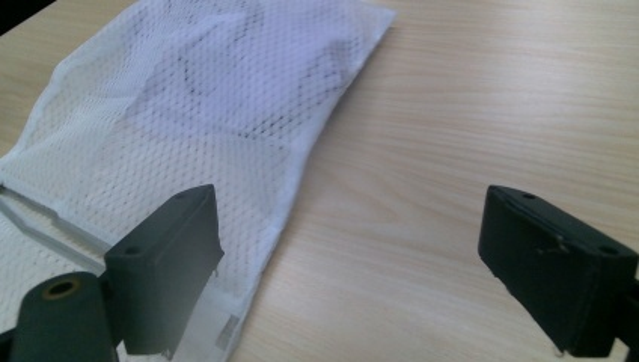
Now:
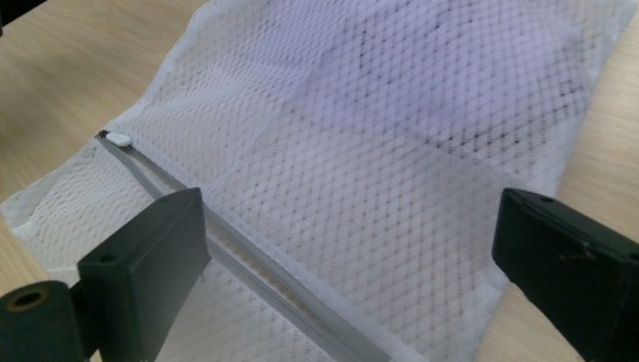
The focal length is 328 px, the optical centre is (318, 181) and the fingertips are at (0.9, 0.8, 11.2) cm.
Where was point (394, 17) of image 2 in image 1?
[199, 45]
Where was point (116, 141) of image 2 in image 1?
out of view
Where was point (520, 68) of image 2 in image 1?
[292, 68]
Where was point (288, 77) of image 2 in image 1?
[126, 103]
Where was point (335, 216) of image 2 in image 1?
[156, 200]
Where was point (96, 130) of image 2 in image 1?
out of view
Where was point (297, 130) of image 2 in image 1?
[130, 142]
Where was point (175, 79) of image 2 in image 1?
[44, 124]
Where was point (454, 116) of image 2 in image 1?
[248, 110]
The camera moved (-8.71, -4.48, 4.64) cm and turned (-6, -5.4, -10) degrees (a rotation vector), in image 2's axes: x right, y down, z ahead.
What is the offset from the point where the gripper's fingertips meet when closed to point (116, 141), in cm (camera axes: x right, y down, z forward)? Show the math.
In image 1: out of view, so can't triangulate
Estimated depth: about 23.3 cm
Right of the camera = (x - centre x) * depth / focal length = (116 - 318) * 23.3 / 328 = -14.3 cm
Down from the camera = (y - centre y) * depth / focal length = (141 - 181) * 23.3 / 328 = -2.8 cm
From the fingertips = (right, down, depth) - fingertips = (-14.3, -2.8, 23.3) - (0.9, 0.8, 11.2) = (-15.2, -3.6, 12.1) cm
Would closing now pinch that exact spot? no
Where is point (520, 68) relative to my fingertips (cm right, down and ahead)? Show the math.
In image 1: (292, 68)
Lens distortion: small
Without the rotation = (292, 68) rotated by (6, 5.4, 10) degrees = (346, 28)
Shift in x = 346 - 520 = -174 px
Pixels from centre = 346 - 318 = 28 px
Depth = (focal length * move right - pixels from centre * move ahead) / shift = (328 * (-8.71) - 28 * 4.64) / (-174) = (-2856.88 - 129.92) / (-174) = -2986.8 / (-174) = 17.2 cm
Right of the camera = (x - centre x) * depth / focal length = (520 - 318) * 17.2 / 328 = 10.6 cm
Down from the camera = (y - centre y) * depth / focal length = (68 - 181) * 17.2 / 328 = -5.9 cm
From the fingertips = (right, down, depth) - fingertips = (10.6, -5.9, 17.2) - (0.9, 0.8, 11.2) = (9.7, -6.7, 6.0) cm
Would closing now pinch that exact spot? no
